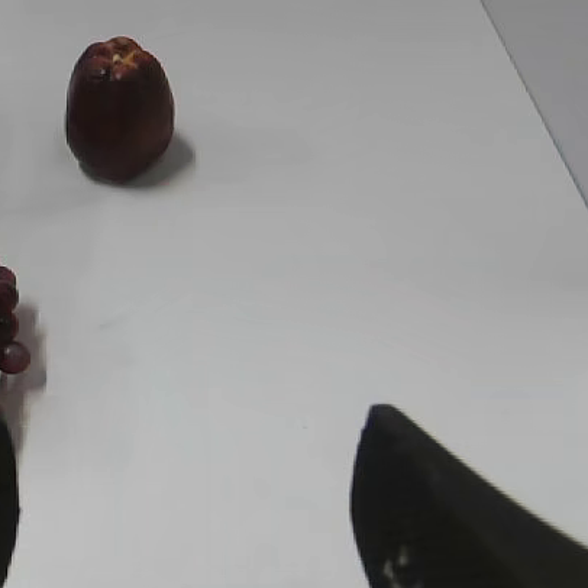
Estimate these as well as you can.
**Question:** Say the fruit at (x=120, y=100) is blown leftward. Does it drift toward the edge or the middle of the image?
**Answer:** the edge

**Question:** Which half of the picture would contain the fruit at (x=120, y=100), left or right, after a flip that keeps the top and bottom edges where they are?
**Answer:** right

